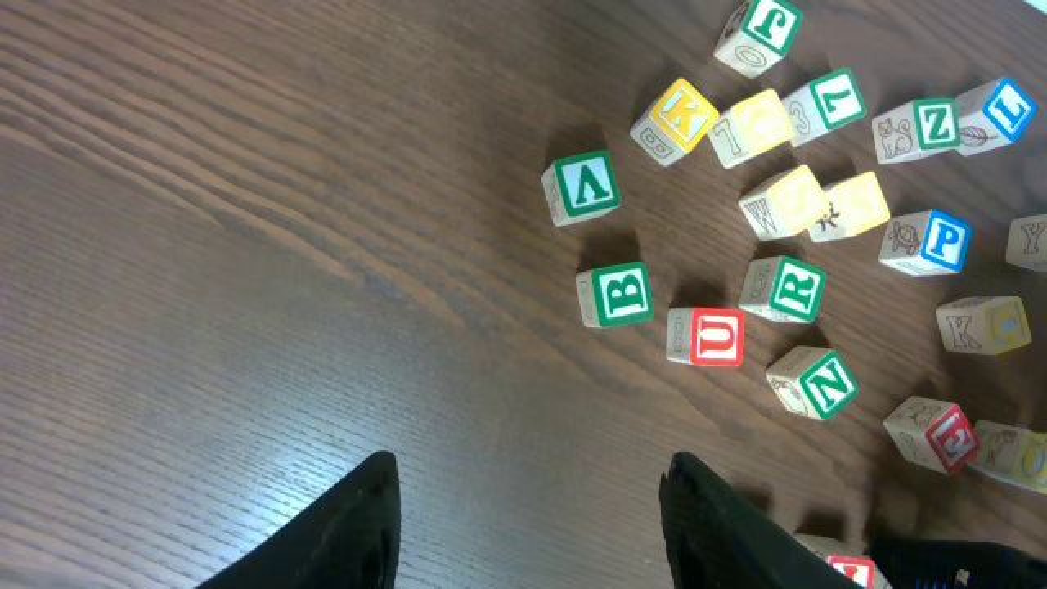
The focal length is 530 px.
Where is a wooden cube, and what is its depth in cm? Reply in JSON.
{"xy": [984, 324], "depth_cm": 31.0}
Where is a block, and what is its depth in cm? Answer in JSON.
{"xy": [681, 115], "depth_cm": 28.0}
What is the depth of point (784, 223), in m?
0.290
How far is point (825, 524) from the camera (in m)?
0.321
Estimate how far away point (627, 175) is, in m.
0.306
